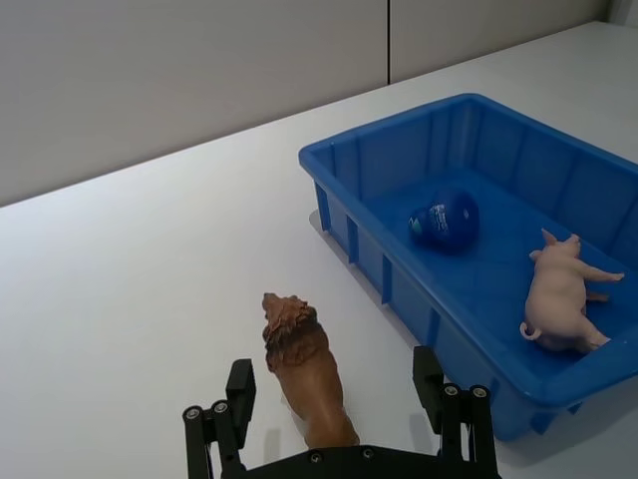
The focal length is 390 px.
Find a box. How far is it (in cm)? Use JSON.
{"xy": [344, 191], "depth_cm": 25.9}
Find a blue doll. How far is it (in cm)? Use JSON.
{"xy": [444, 221], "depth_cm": 28.0}
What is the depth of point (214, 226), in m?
0.362
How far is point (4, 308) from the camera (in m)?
0.304
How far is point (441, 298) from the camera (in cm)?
18.7
